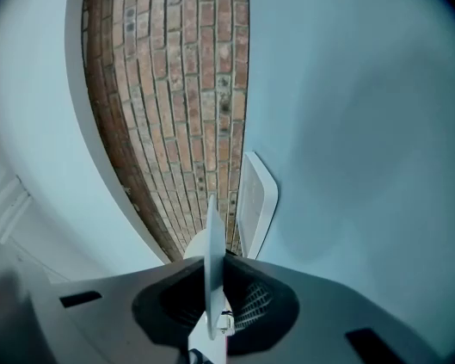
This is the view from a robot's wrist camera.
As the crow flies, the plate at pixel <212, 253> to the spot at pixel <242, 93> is 54.7 centimetres.
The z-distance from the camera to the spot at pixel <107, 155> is 50.1 centimetres.
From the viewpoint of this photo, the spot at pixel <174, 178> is 66.3 centimetres away.
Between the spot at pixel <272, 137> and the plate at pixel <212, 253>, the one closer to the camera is the plate at pixel <212, 253>.
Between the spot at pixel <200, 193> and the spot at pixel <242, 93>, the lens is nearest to the spot at pixel <242, 93>.
